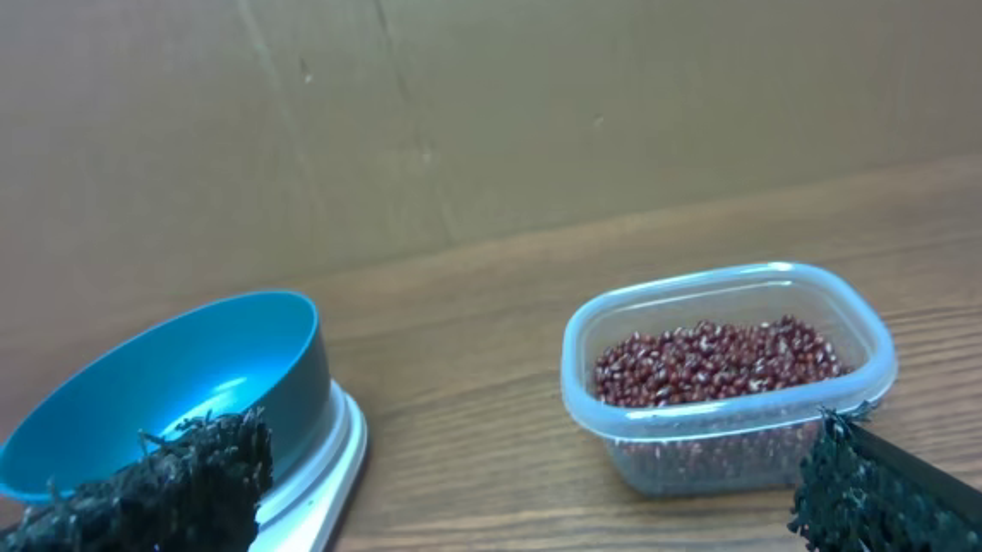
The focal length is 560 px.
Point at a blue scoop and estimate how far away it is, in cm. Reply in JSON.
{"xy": [233, 357], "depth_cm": 39.6}
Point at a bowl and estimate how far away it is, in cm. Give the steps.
Location: (722, 446)
Edge pixels: (562, 398), (894, 360)
Span in pixels = √((894 - 562)² + (398 - 360)²) = 334 px
True span ≈ 15.1 cm
Distance from the camera = focal length × true span / span in pixels = 560 × 15.1 / 334 = 25.3 cm
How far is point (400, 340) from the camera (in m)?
0.492
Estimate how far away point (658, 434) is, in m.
0.249
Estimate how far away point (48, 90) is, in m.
0.595
